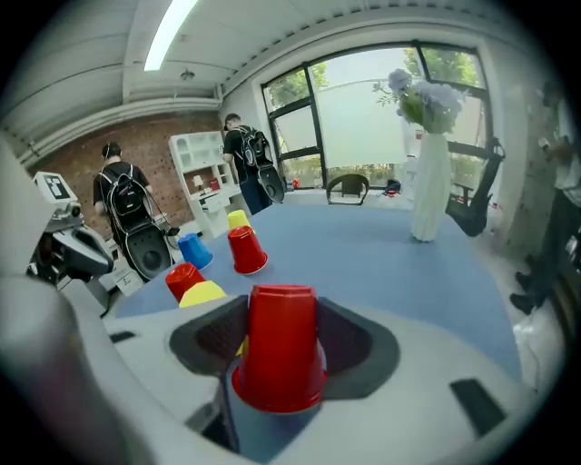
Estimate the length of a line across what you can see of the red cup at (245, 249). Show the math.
Real span ≈ 5.2 cm
Edge pixels: (233, 252), (259, 247)
Span in pixels = √((259 − 233)² + (252 − 247)²) = 26 px
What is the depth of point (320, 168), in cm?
222.2
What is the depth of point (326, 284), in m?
0.202
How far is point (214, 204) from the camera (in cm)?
212.3
